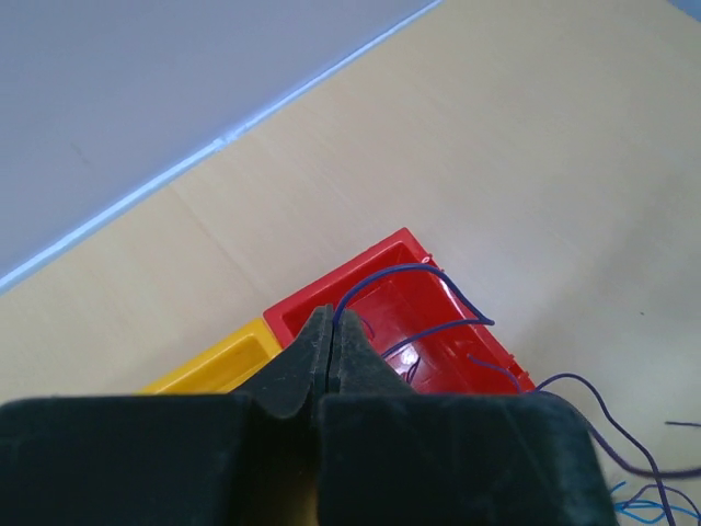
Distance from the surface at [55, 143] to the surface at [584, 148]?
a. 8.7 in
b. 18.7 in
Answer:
b
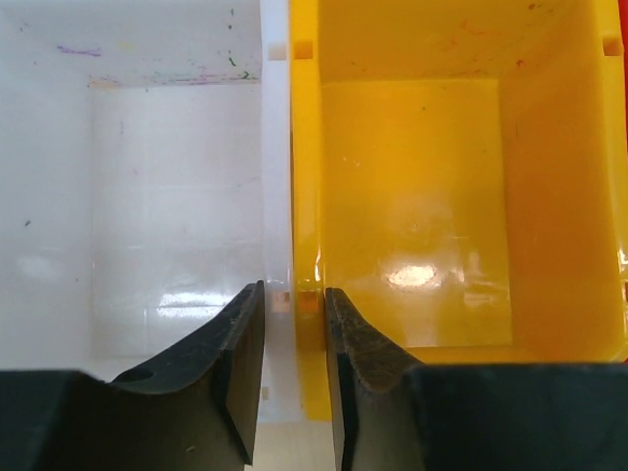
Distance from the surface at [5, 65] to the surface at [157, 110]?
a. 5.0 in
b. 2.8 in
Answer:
b
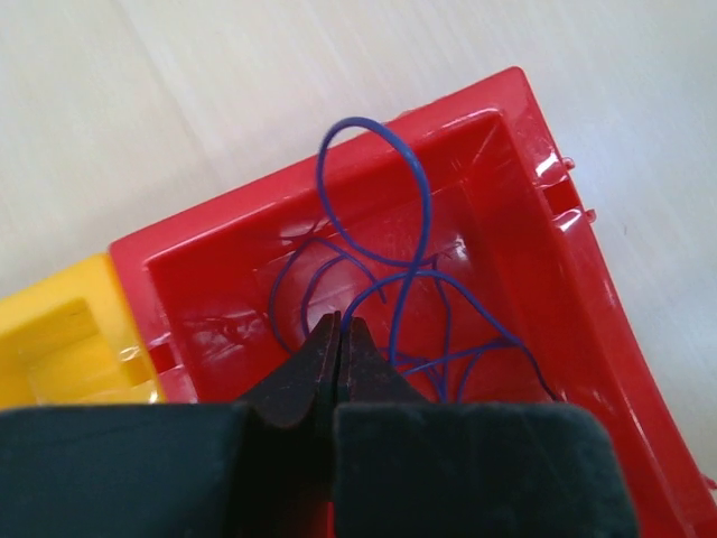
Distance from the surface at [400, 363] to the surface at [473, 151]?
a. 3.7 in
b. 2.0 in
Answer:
a
